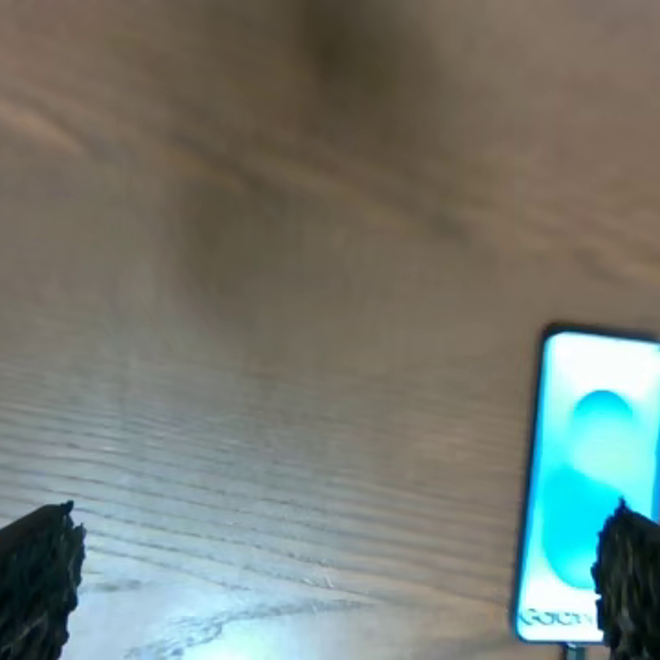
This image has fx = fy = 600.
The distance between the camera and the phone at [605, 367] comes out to 30.5 cm.
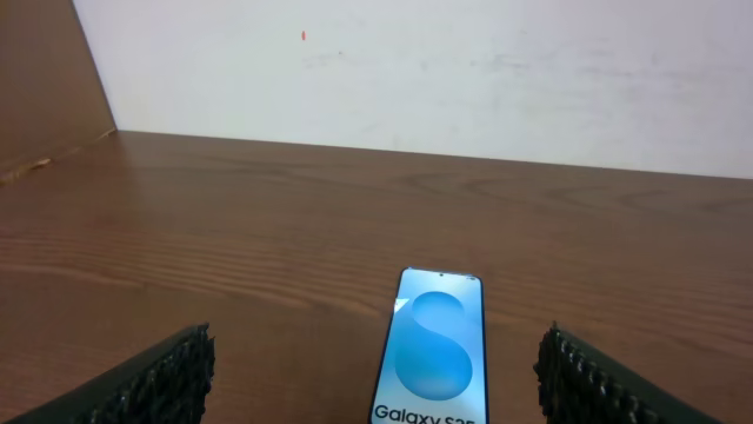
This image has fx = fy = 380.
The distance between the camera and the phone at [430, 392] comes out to 25.4 cm.
